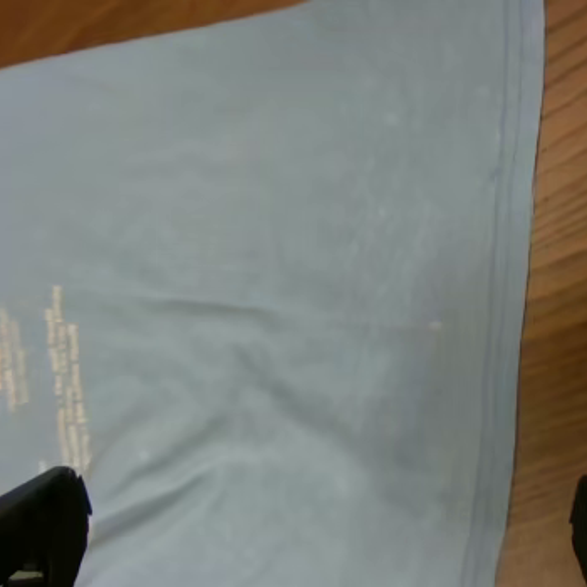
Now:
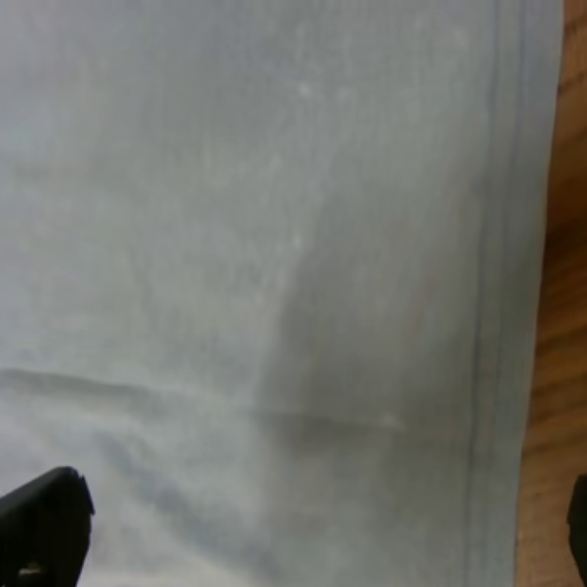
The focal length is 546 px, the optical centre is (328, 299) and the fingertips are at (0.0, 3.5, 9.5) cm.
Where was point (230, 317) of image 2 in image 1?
[333, 260]
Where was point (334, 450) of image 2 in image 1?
[396, 347]
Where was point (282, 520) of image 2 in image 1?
[357, 401]
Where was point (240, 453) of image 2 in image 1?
[332, 353]
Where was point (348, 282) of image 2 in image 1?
[413, 236]
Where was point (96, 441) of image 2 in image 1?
[230, 349]
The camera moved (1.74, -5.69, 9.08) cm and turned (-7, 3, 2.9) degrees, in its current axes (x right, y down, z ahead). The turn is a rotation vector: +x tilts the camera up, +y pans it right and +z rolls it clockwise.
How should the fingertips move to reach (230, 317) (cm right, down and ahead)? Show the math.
In image 1: (333, 260)
Lens distortion: small
With the camera's turn undone = (333, 260) rotated by (7, -3, -2.9) degrees = (300, 192)
Disparity in y = 192 - 317 = -125 px
Pixels from centre = 192 - 299 = -107 px
Depth = (focal length · move down - pixels from centre · move ahead) / disparity = (546 · (-5.69) - (-107) · 9.08) / (-125) = (-3106.74 - (-971.56)) / (-125) = -2135.18 / (-125) = 17.1 cm
Right of the camera = (x - centre x) · depth / focal length = (230 - 328) · 17.1 / 546 = -3.1 cm
Down from the camera = (y - centre y) · depth / focal length = (317 - 299) · 17.1 / 546 = 0.6 cm
Offset = (right, down, depth) - fingertips = (-3.1, 0.6, 17.1) - (0.0, 3.5, 9.5) = (-3.1, -2.9, 7.6) cm
If I closed now, would that point be between the fingertips? no
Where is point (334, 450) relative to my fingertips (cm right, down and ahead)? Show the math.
In image 1: (396, 347)
Lens distortion: small
With the camera's turn undone = (396, 347) rotated by (7, -3, -2.9) degrees = (368, 277)
Disparity in y = 277 - 450 = -173 px
Pixels from centre = 277 - 299 = -22 px
Depth = (focal length · move down - pixels from centre · move ahead) / disparity = (546 · (-5.69) - (-22) · 9.08) / (-173) = (-3106.74 - (-199.76)) / (-173) = -2906.98 / (-173) = 16.8 cm
Right of the camera = (x - centre x) · depth / focal length = (334 - 328) · 16.8 / 546 = 0.2 cm
Down from the camera = (y - centre y) · depth / focal length = (450 - 299) · 16.8 / 546 = 4.6 cm
Offset = (right, down, depth) - fingertips = (0.2, 4.6, 16.8) - (0.0, 3.5, 9.5) = (0.2, 1.1, 7.3) cm
If I closed now, would that point be between the fingertips? no
